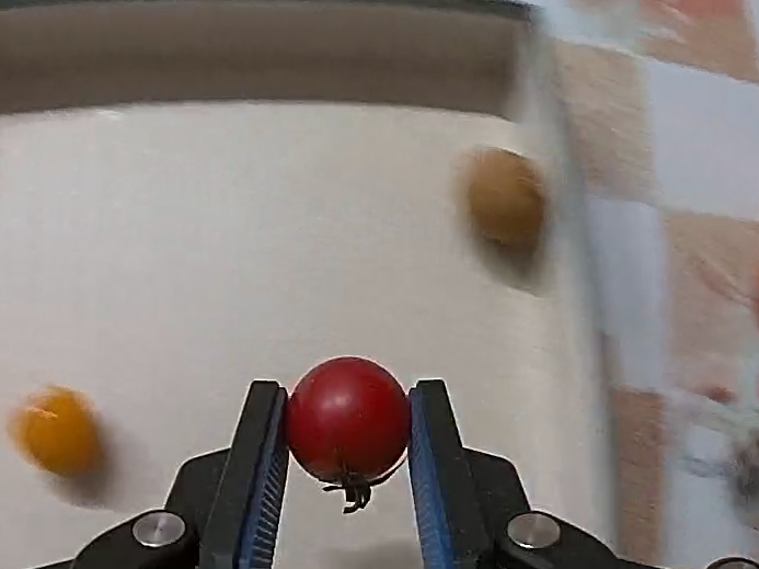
Ranking the red tomato and the tray by depth, the farther comes out as the tray.
A string stretched from the tray at (209, 48) to the red tomato at (347, 430) would measure 5.6 inches.
The width across the red tomato works out to 0.9 inches.
